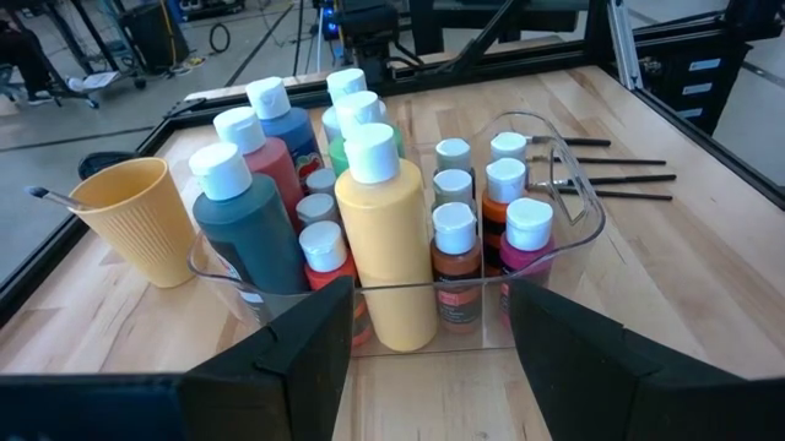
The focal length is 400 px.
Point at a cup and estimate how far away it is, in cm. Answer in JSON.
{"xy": [140, 221], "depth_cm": 33.3}
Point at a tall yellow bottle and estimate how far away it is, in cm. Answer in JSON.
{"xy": [380, 196], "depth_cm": 20.6}
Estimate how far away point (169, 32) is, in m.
3.604
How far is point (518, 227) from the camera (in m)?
0.234
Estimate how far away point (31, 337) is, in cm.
35.9
